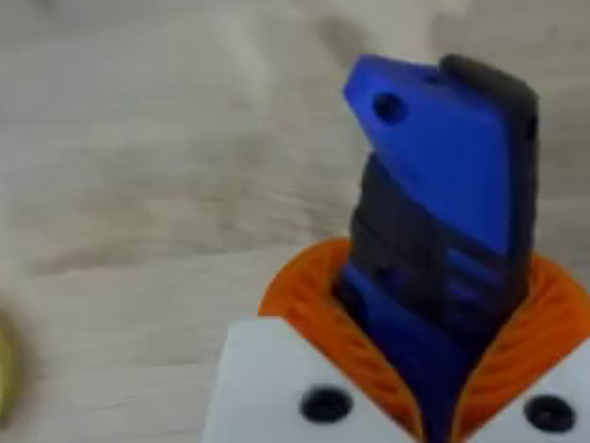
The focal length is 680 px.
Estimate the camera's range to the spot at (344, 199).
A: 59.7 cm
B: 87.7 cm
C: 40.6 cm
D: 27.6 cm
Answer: D
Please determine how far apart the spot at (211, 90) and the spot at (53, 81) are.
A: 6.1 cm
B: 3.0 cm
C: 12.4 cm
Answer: A
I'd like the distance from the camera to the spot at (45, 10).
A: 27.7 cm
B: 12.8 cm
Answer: A
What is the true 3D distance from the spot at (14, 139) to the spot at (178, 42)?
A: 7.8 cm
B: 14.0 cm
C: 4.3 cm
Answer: A
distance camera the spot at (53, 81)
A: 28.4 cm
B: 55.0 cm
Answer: A
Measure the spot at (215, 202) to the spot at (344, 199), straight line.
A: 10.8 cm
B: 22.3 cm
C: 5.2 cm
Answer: C
